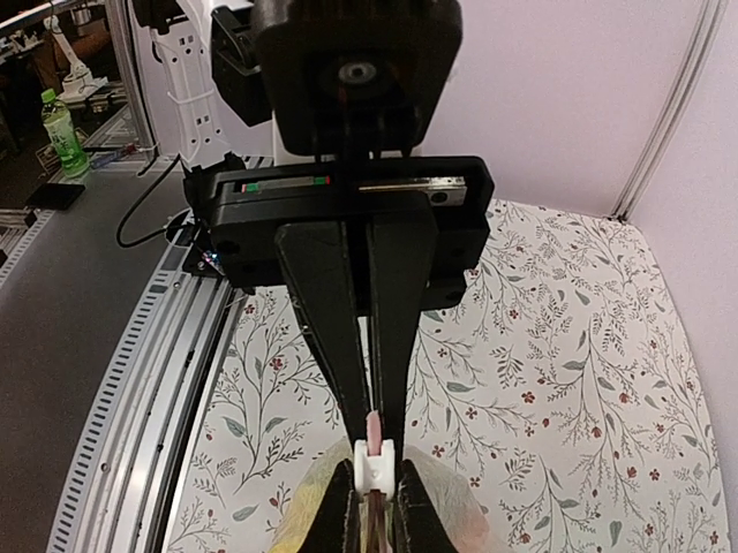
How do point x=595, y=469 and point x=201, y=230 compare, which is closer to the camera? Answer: Point x=595, y=469
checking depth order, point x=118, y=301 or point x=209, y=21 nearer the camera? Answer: Point x=209, y=21
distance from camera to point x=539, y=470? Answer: Approx. 381mm
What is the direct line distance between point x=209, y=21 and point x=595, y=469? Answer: Approx. 580mm
